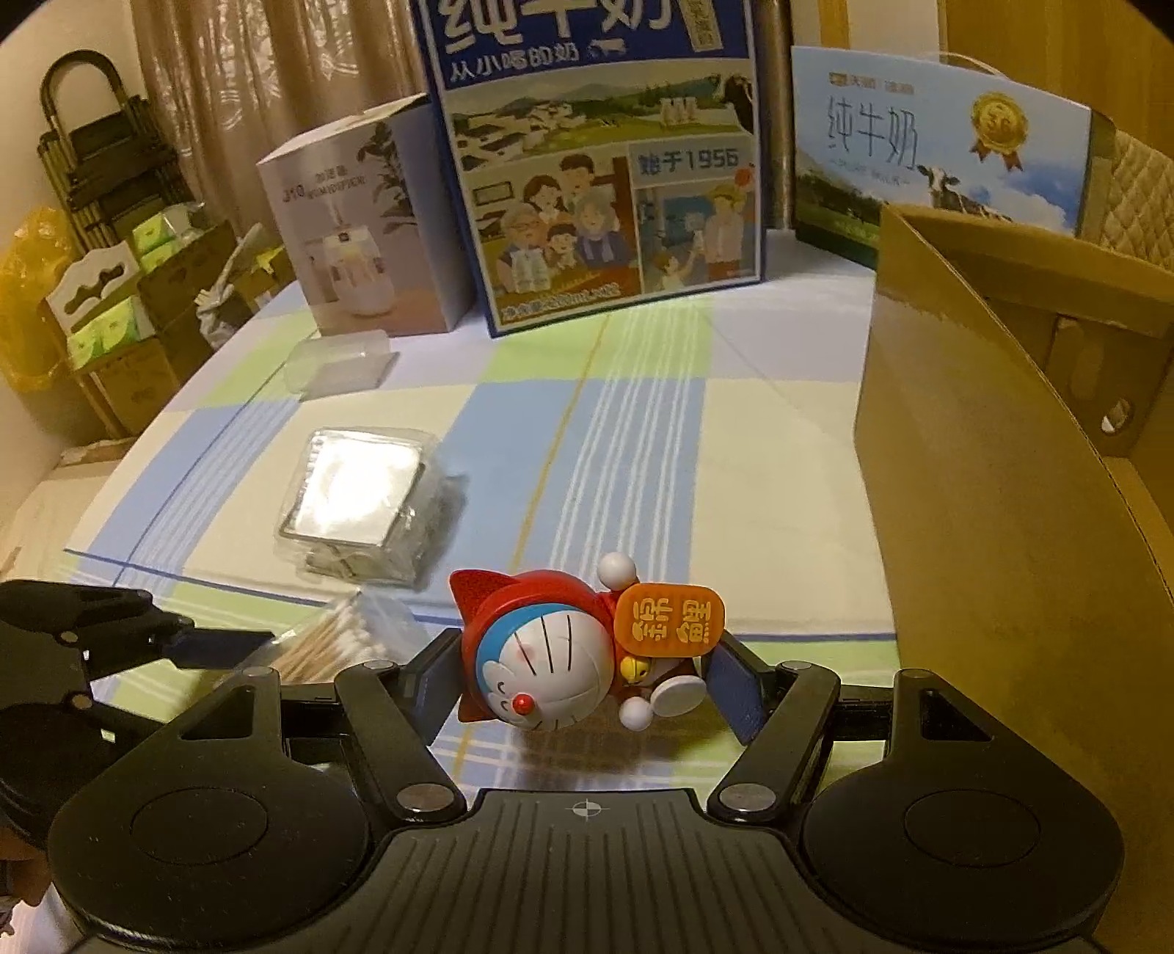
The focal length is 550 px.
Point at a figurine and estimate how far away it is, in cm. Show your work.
Pixel: (548, 643)
Opposite edges: (461, 642), (717, 642)
Size in the image = 717 - 461 = 256 px
Actual size ~ 5.9 cm
Depth = focal length * actual size / size in the image = 550 * 5.9 / 256 = 12.7 cm
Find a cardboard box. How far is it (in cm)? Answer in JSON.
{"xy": [356, 190], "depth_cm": 31.6}
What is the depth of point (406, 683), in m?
0.100
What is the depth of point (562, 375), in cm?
33.4
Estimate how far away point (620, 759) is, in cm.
17.2
